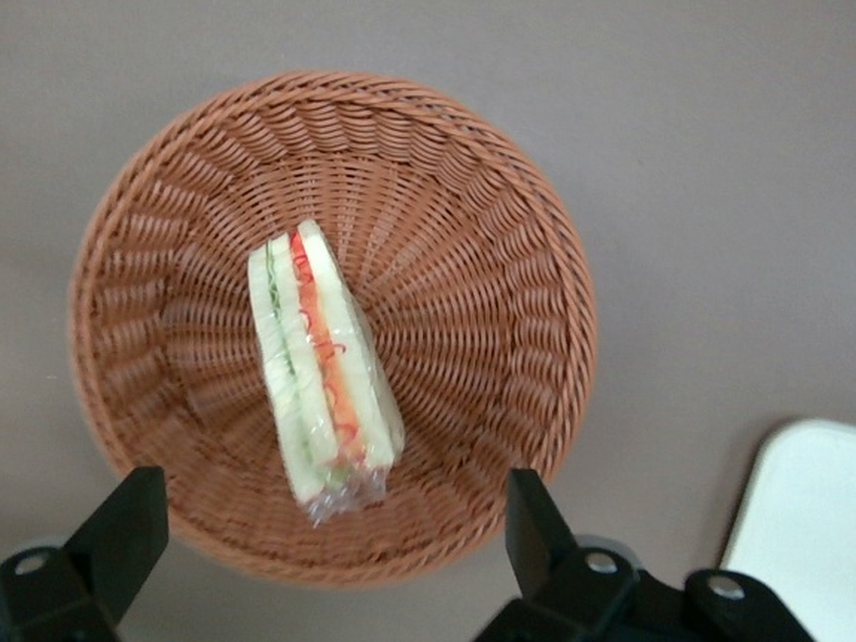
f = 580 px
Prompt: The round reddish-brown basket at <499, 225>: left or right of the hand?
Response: For the round reddish-brown basket at <499, 225>, it's right.

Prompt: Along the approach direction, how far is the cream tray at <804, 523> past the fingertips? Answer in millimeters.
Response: Close to 205 millimeters.

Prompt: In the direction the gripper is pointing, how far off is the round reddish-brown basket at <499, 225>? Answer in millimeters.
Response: Roughly 187 millimeters ahead of the tips.

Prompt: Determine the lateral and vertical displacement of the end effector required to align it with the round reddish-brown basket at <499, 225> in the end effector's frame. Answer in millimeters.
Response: The gripper should go 81 millimeters right and 61 millimeters up.

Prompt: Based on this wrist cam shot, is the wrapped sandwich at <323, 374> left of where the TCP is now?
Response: Yes

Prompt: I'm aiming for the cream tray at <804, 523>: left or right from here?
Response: Confirmed: right.

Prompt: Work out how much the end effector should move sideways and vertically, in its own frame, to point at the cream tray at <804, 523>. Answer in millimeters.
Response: To center the cream tray at <804, 523> on the tool axis, the gripper moves 300 millimeters right and 141 millimeters down.

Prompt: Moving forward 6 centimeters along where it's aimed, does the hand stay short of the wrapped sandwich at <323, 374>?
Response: Yes

